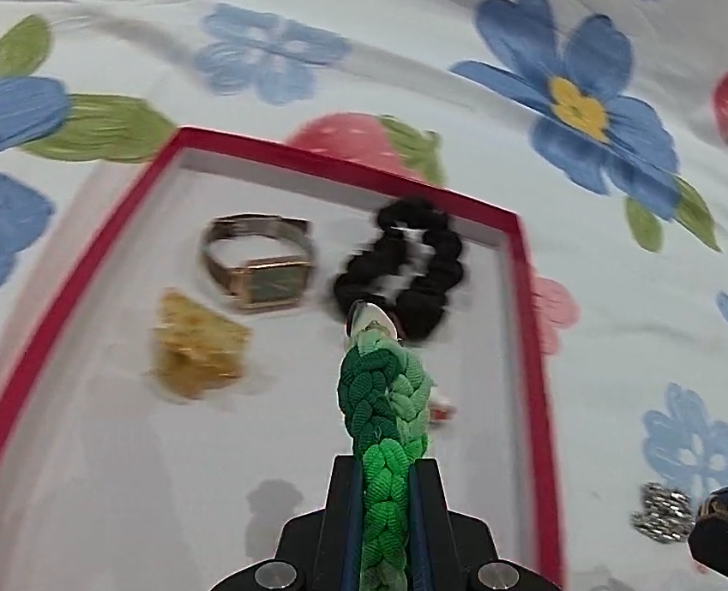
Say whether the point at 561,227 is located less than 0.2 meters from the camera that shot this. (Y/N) N
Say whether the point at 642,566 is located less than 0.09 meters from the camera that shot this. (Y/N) N
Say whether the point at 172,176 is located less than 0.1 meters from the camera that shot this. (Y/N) N
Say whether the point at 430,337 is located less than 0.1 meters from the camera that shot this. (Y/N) N
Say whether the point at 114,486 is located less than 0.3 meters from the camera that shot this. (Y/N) Y
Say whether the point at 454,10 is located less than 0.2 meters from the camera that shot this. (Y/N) N
